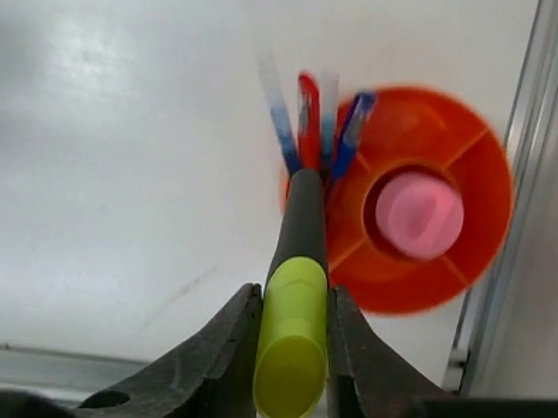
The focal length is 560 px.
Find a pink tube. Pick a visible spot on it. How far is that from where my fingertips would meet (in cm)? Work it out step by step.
Where the fingertips would meet: at (293, 295), depth ≈ 14.9 cm
Pink tube: at (419, 211), depth ≈ 29.0 cm
Forward = object depth - fingertip depth = 29.0 - 14.9 = 14.1 cm
Right of the fingertips ≈ 6.0 cm
Down from the fingertips ≈ -2.6 cm
Distance = √(forward² + right² + down²) = √(14.1² + 6.0² + (-2.6)²) = 15.5 cm
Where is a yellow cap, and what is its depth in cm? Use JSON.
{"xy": [292, 339], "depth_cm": 10.3}
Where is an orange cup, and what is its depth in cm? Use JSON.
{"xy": [445, 129], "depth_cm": 39.5}
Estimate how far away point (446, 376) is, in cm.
50.1
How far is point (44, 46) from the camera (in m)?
0.390
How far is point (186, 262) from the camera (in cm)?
43.7
